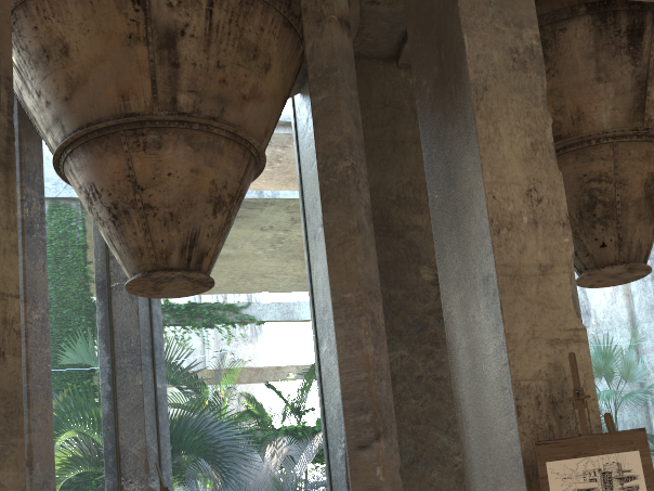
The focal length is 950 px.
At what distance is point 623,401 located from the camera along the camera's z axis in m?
48.5

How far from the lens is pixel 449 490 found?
984cm

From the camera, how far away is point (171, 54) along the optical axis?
860 cm

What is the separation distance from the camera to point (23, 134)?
421 inches

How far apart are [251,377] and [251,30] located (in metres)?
44.0

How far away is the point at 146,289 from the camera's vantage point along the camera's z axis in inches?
360

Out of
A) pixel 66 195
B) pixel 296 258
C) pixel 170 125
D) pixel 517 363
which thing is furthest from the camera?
pixel 296 258

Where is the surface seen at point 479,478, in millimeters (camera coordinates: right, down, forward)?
(1112, 1700, 6776)

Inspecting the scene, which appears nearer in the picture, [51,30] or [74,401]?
[51,30]

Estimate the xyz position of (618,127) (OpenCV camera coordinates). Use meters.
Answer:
(2.98, -1.20, 9.74)

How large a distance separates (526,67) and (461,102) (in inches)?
21.4

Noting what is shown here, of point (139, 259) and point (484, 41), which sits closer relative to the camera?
point (484, 41)

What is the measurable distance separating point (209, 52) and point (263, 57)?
1.97 ft

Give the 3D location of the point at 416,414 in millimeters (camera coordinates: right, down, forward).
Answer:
(939, 1774, 9860)

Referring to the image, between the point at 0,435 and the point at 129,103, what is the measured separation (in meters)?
3.19

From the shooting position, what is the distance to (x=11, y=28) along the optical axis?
8.05 m

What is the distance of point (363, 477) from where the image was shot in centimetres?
735

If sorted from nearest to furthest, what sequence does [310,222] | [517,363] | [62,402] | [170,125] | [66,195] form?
[517,363] < [170,125] < [310,222] < [62,402] < [66,195]

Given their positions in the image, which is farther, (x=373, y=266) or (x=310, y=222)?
(x=310, y=222)

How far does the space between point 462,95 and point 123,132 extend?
317 centimetres

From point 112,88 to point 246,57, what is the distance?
1.23m

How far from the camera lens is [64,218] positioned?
46.4 metres

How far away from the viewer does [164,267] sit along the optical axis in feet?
28.8
